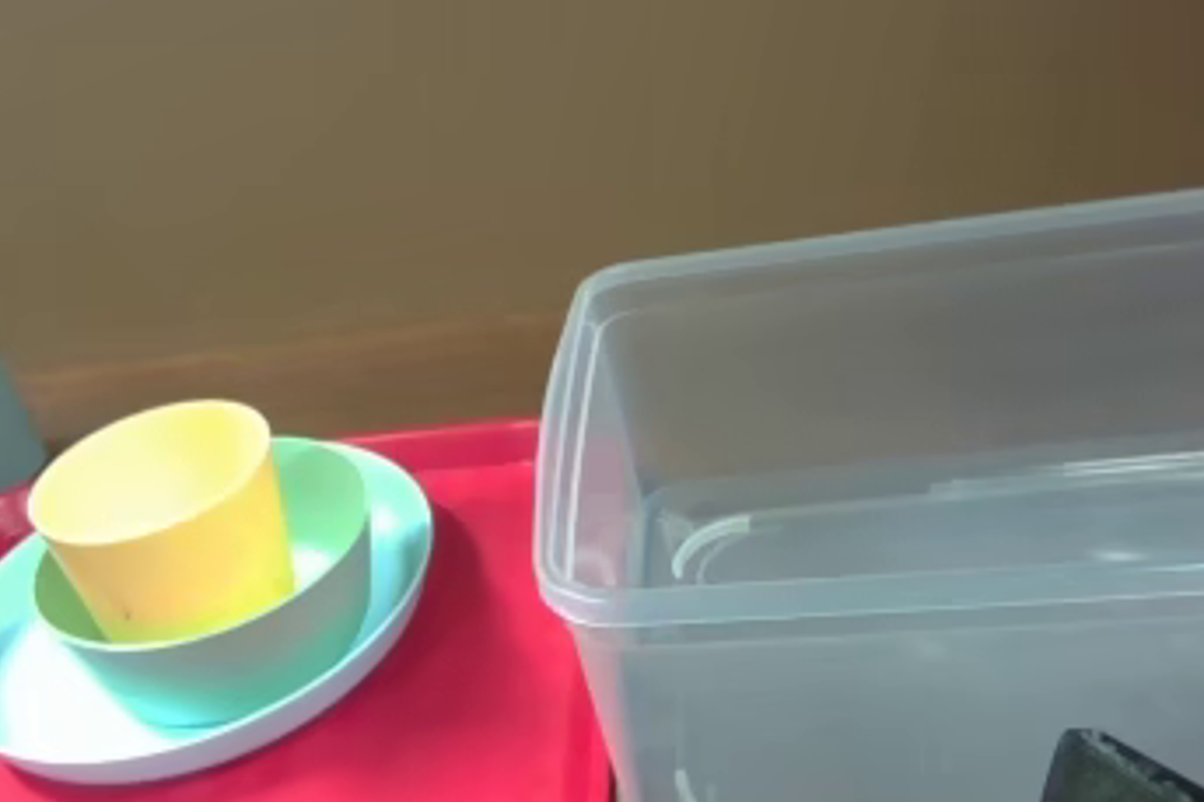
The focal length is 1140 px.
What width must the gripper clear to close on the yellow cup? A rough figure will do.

0.07 m

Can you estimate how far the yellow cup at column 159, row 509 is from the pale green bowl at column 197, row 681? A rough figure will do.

0.05 m

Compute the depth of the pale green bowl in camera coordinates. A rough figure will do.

0.35 m

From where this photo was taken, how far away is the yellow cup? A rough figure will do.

0.35 m

